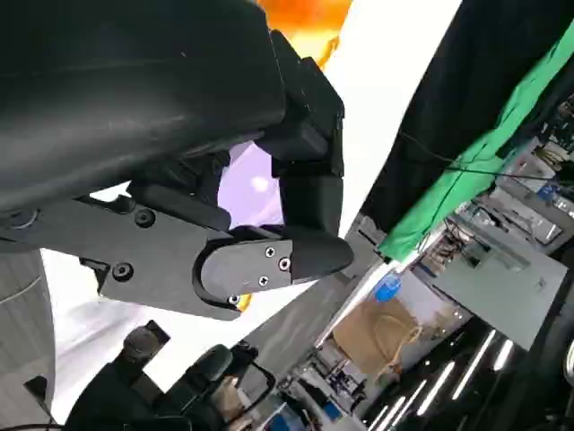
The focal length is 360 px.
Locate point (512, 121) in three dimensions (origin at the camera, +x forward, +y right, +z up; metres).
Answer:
(0.764, 0.482, 0.209)

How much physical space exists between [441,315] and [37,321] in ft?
13.667

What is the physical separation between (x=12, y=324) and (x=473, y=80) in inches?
53.29

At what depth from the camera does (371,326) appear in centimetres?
136.2

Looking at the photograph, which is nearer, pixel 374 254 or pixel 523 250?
pixel 374 254

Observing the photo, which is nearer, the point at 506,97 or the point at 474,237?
the point at 506,97

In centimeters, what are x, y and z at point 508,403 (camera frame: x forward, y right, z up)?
(327.0, 203.5, -175.6)

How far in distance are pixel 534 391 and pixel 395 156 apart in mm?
3544

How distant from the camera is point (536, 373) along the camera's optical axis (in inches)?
128.43

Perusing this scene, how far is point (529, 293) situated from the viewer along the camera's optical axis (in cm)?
123.5

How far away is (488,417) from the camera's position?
3372 mm

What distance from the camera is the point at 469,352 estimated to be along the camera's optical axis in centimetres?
392.6

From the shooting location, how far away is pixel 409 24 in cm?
39.4

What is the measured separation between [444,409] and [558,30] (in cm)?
415.0

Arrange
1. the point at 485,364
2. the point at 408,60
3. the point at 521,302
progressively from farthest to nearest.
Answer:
1. the point at 485,364
2. the point at 521,302
3. the point at 408,60

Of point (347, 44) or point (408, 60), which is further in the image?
point (408, 60)

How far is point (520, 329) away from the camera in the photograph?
1144 mm

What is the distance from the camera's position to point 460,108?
2.377ft

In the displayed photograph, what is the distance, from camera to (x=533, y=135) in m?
1.079

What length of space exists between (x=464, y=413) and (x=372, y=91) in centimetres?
417.0

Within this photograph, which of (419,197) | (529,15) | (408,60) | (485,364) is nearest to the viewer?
(408,60)

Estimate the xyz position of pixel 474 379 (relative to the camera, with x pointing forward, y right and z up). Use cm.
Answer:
(367.9, 192.6, -171.5)

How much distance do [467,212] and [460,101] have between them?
908mm
